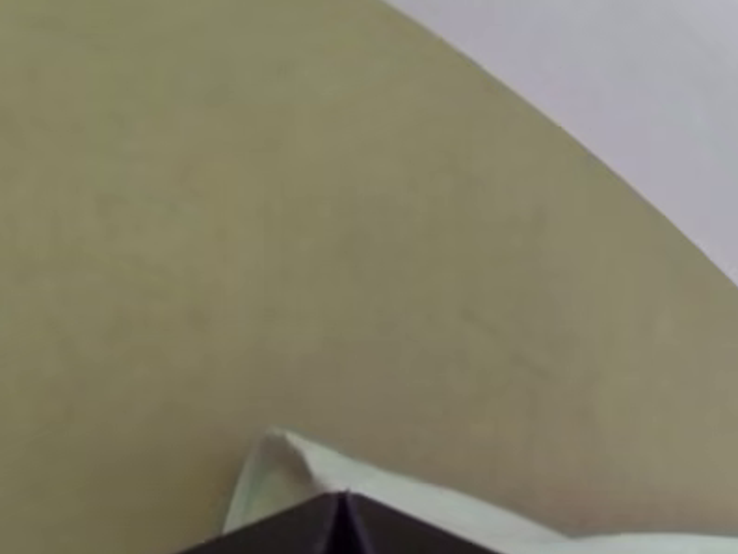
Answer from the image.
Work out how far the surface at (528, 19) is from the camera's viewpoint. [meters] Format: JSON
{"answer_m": 0.348}
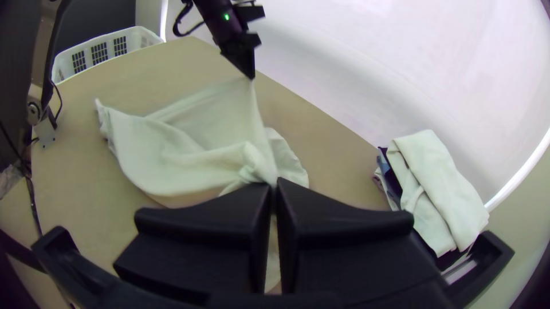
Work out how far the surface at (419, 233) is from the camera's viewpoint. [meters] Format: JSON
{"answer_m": 0.249}
